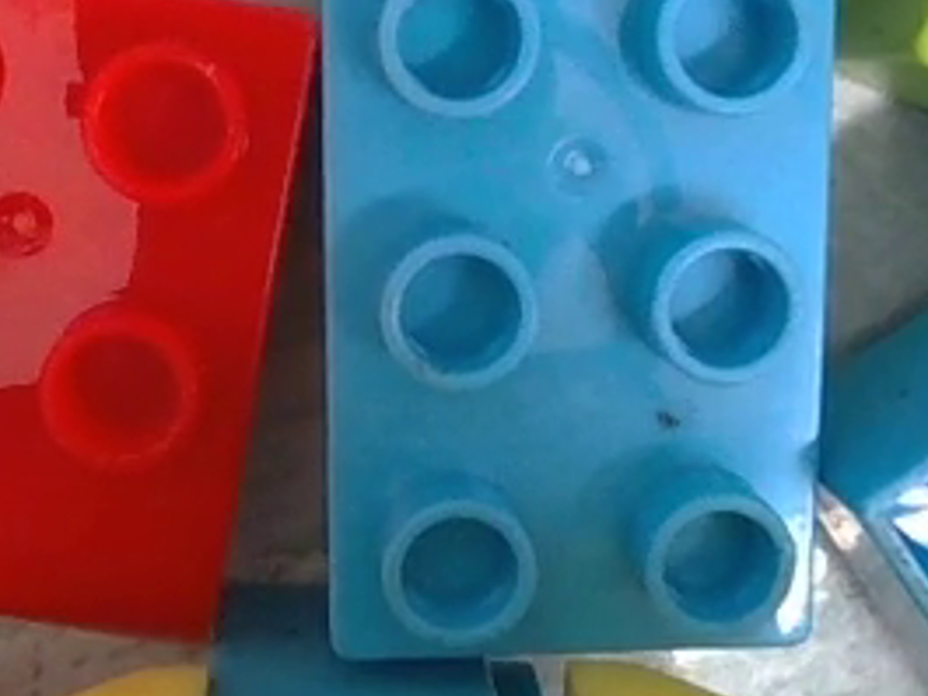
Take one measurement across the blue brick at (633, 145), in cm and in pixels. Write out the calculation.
Actual size: about 3.1 cm
Opposite edges: (327, 145), (824, 145)
Apparent size = 824 - 327 = 497 px
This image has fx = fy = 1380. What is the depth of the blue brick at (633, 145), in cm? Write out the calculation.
Distance from the camera = focal length * actual size / apparent size = 1380 * 3.1 / 497 = 8.6 cm
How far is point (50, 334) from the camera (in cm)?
8.4
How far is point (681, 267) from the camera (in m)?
0.082
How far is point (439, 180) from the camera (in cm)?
8.4
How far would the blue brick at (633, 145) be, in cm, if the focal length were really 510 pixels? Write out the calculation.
Distance from the camera = focal length * actual size / apparent size = 510 * 3.1 / 497 = 3.2 cm
